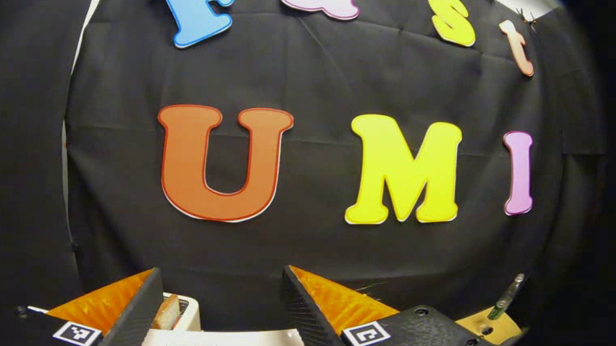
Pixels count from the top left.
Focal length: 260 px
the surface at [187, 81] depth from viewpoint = 55.0 centimetres
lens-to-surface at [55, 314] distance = 4.9 centimetres
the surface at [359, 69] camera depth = 62.6 centimetres
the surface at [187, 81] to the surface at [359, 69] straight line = 44.9 centimetres
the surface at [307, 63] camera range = 60.4 centimetres
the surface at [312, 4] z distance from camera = 57.9 centimetres
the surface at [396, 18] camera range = 62.2 centimetres
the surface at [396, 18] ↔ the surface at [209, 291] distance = 103.4 centimetres
